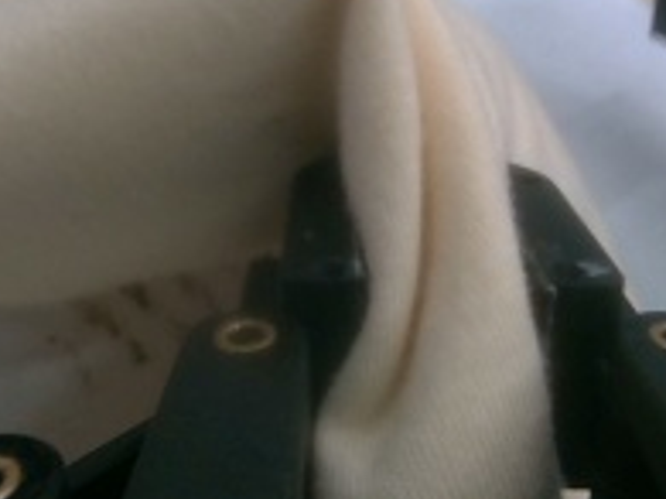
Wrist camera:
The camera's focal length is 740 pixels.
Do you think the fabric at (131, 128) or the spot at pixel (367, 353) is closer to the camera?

Out of the fabric at (131, 128) and the spot at pixel (367, 353), closest to the camera is the spot at pixel (367, 353).

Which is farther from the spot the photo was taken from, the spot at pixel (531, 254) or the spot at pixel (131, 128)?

Measured from the camera, the farther of the spot at pixel (531, 254) and the spot at pixel (131, 128) is the spot at pixel (131, 128).

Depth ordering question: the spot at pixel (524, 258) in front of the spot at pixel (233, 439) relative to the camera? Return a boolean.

false

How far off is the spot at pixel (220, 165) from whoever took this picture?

The estimated depth of the spot at pixel (220, 165) from the camera is 11.9 cm.

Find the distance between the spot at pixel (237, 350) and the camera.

The distance between the lens and the spot at pixel (237, 350) is 7.4 cm.

